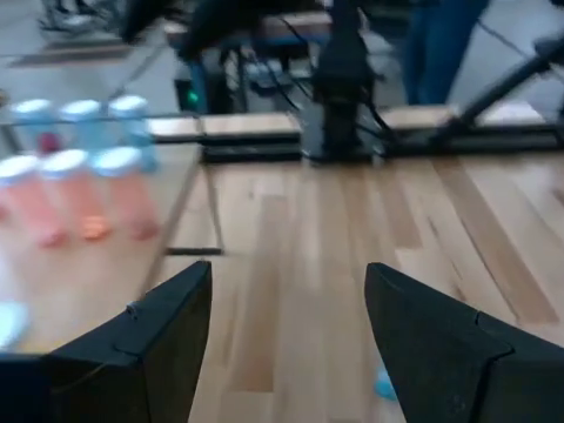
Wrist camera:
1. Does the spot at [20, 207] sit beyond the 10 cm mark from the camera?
yes
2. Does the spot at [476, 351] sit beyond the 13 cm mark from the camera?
no
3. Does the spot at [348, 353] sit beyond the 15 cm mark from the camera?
yes
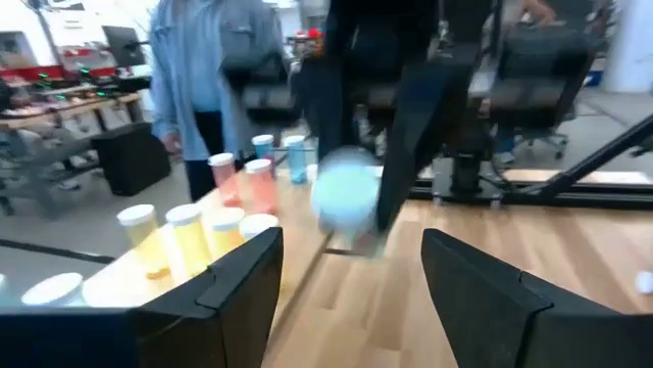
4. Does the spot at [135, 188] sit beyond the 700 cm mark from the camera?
no
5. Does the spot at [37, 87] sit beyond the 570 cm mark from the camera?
no
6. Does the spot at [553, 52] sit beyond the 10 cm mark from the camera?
yes
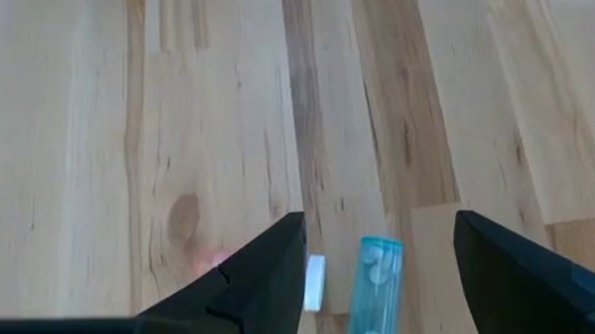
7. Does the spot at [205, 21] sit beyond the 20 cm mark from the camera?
yes
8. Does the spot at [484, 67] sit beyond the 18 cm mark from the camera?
yes
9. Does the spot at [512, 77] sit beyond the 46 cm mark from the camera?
no
